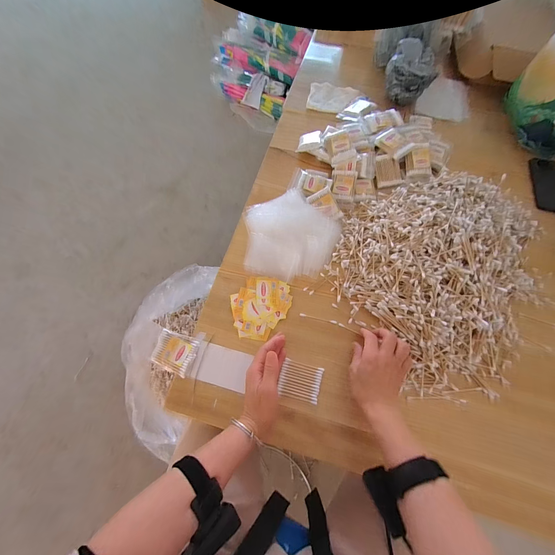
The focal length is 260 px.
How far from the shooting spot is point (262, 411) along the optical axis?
0.35m

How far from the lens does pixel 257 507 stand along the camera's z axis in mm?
387

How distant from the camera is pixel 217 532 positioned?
302 millimetres

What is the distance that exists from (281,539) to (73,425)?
0.87 m

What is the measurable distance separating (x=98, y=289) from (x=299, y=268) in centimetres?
105.2

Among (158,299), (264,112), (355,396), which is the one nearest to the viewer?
(355,396)

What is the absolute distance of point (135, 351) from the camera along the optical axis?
2.547 ft

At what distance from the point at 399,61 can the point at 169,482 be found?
968mm

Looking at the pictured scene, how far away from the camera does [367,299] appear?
1.604ft

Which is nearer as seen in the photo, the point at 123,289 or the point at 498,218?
the point at 498,218

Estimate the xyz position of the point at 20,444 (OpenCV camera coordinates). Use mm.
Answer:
(-880, 574, 886)

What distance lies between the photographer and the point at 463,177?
1.774ft

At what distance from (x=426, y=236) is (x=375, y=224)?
9.7 cm

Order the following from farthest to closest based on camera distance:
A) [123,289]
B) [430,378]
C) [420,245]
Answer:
[123,289], [420,245], [430,378]

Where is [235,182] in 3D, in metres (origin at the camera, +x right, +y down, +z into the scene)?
(-0.220, -0.497, 1.352)

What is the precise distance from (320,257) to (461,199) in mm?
309

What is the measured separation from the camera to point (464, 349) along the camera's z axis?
0.45 metres

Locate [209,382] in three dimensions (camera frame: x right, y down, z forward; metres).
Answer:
(-0.115, 0.177, 0.437)

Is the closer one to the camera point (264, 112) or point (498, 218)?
point (498, 218)

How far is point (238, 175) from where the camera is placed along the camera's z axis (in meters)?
1.36

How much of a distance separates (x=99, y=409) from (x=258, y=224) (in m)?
0.89

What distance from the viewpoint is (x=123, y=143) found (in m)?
1.54

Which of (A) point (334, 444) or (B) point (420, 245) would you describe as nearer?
(A) point (334, 444)
